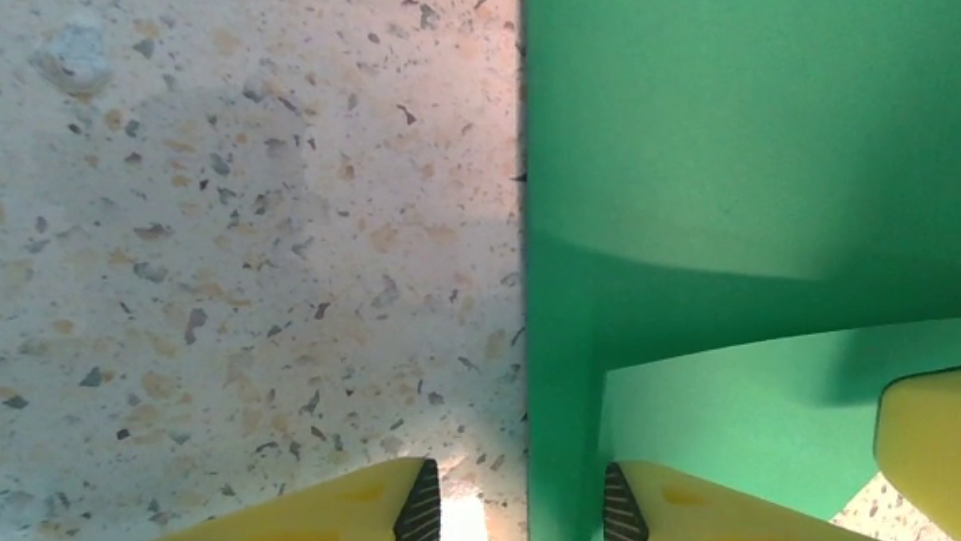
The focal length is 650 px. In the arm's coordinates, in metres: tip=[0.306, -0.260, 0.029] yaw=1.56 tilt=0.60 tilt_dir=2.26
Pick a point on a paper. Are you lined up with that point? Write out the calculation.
Paper: at (763, 104)
Spot straight below the gripper: (470, 443)
Gap right in the picture ≈ 0.058 m
Gap up in the picture ≈ 0.059 m
Picture right, in the arm's axes = (cos(yaw), sin(yaw)) = (cos(1.56), sin(1.56)) = (0.011, 1.000)
Picture up, in the arm's axes = (-sin(yaw), cos(yaw)) = (-1.000, 0.011)
Move = gap right × picture right + gap up × picture up = 0.058 × (0.011, 1.000) + 0.059 × (-1.000, 0.011) = (-0.058, 0.059) m
Target = tip + move = (0.306, -0.260) + (-0.058, 0.059) = (0.248, -0.201) m
Distance to move = √((-0.058)² + 0.059²) = 0.083 m
Lined up (within 0.02 m)? 0.083 ≥ 0.02, so no
